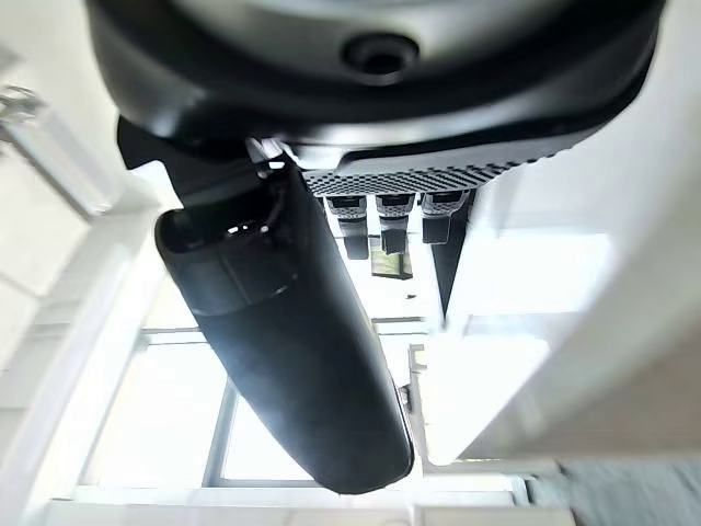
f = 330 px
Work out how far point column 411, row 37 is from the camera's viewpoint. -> Approx. 4.3 centimeters.
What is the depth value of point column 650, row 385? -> Approx. 16.8 centimeters.
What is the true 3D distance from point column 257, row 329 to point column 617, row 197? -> Approx. 15.8 centimeters.
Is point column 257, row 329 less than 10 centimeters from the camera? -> Yes.
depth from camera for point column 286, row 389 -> Approx. 7.5 centimeters.
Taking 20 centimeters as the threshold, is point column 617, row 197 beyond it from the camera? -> No.
